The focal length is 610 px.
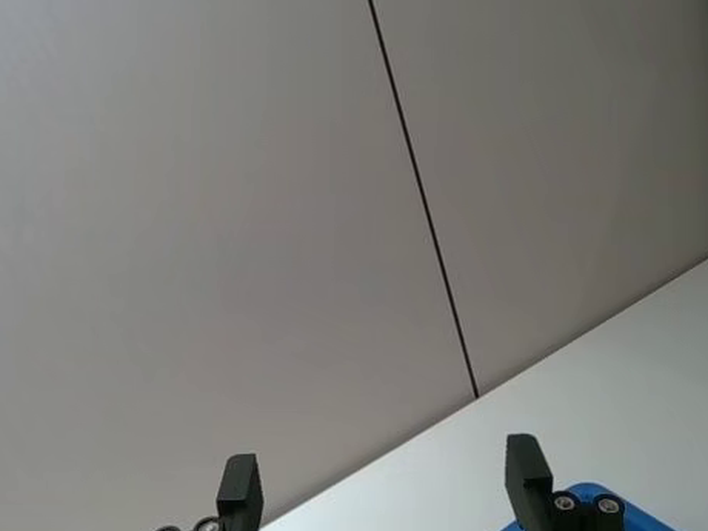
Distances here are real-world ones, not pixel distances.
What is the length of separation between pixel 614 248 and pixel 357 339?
321mm

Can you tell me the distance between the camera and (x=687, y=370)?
542mm

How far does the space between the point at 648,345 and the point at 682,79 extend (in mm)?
302

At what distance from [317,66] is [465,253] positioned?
0.220m

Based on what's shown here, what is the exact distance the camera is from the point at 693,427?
0.474 m

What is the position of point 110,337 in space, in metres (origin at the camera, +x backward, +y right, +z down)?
(-0.444, -0.178, 0.053)

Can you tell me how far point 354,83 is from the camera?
1.642 ft

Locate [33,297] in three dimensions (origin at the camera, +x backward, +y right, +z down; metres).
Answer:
(-0.419, -0.221, 0.022)

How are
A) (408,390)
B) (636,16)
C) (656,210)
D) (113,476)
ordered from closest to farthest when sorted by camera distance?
(113,476) → (408,390) → (636,16) → (656,210)

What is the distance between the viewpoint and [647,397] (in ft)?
1.718

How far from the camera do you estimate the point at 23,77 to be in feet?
1.306

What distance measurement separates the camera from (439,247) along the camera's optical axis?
0.562 metres

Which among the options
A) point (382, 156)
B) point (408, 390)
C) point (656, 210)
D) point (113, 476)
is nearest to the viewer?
point (113, 476)

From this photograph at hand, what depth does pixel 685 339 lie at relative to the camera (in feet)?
1.930

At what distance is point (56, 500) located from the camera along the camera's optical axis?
1.442ft

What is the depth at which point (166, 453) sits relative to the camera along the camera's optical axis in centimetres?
47.4

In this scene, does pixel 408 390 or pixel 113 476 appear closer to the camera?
pixel 113 476

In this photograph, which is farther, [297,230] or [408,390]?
[408,390]

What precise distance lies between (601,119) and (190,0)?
42.0 cm

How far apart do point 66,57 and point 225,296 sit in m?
0.201

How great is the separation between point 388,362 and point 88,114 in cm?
31.9

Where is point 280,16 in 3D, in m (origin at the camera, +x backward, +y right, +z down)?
(-0.465, -0.056, -0.192)

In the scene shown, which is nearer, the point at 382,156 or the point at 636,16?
the point at 382,156
